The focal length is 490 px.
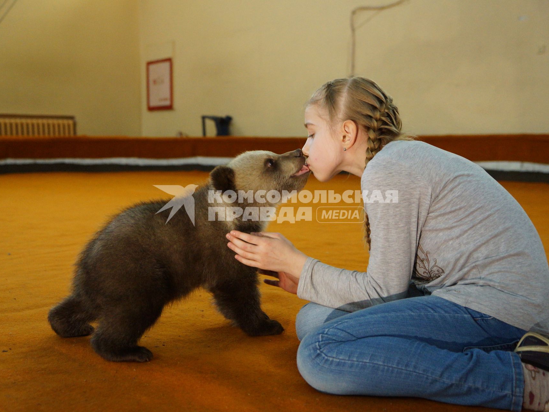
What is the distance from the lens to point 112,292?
6.62 ft

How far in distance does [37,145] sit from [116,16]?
20.2ft

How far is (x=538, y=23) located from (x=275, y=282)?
338 inches

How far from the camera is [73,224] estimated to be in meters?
5.49

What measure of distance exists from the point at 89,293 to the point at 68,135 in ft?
41.9

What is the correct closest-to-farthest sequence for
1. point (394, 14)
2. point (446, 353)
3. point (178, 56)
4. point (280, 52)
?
point (446, 353) → point (394, 14) → point (280, 52) → point (178, 56)

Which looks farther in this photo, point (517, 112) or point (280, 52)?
point (280, 52)

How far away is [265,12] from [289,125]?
3119 mm

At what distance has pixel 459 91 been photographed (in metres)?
9.75

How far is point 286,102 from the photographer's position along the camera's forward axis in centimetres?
1291

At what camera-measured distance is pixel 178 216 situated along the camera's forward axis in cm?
226

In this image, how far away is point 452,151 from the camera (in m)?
9.19

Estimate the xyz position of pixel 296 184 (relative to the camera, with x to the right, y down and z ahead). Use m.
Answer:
(0.12, -0.12, 2.70)

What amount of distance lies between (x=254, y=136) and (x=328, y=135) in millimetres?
11441

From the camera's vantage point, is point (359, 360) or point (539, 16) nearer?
point (359, 360)

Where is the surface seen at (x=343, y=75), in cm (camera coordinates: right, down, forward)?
(162, -307, 1162)

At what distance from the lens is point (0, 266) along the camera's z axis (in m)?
3.60

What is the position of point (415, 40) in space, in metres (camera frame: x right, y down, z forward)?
(2.92, -3.44, 10.23)

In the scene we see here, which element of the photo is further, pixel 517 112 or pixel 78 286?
pixel 517 112

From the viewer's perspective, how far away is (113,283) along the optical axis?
202 centimetres

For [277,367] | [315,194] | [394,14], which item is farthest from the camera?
[394,14]

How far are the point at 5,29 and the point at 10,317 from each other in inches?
540

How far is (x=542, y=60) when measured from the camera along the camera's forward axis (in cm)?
870
